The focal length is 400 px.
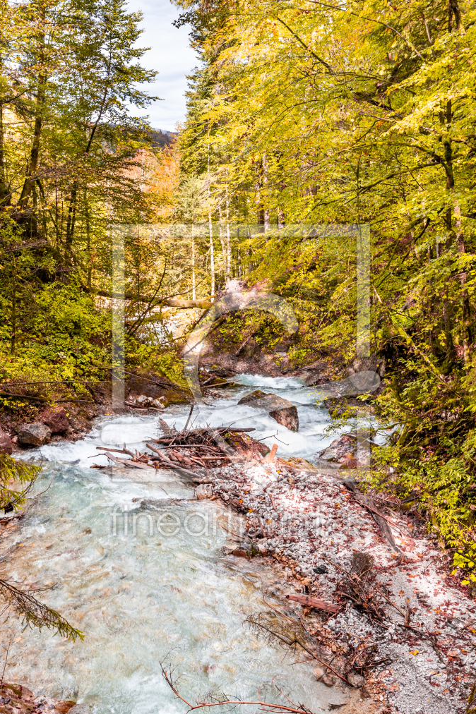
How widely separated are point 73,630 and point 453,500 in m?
5.03

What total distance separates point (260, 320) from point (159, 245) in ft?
19.1

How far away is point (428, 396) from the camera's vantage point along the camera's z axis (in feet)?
20.1

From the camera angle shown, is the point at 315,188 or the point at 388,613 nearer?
the point at 388,613

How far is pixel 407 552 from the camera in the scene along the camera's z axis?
5.67 m

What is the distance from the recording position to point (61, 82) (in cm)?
1260

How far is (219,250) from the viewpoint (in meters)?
25.9

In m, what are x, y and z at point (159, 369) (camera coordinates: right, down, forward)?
(-2.95, 0.52, 14.97)

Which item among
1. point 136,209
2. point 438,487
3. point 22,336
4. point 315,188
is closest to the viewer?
point 438,487

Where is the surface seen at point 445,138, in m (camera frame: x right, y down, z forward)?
(2.52, -2.63, 4.97)

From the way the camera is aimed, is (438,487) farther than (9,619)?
Yes

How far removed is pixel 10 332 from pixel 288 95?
8.95m

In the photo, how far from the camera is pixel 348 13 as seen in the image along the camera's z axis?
600 cm

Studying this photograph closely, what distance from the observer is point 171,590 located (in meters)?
5.31

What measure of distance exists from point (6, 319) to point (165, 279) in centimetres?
579

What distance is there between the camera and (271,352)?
18826 millimetres

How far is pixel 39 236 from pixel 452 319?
42.0 ft

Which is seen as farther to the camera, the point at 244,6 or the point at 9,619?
the point at 244,6

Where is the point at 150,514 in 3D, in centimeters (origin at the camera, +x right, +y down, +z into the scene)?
(-164, 297, 721)

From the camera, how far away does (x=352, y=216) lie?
6852 mm

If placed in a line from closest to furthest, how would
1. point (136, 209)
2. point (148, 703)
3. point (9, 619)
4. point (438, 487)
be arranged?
point (148, 703)
point (9, 619)
point (438, 487)
point (136, 209)

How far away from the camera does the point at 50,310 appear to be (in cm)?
1225

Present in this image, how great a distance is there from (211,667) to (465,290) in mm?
5667
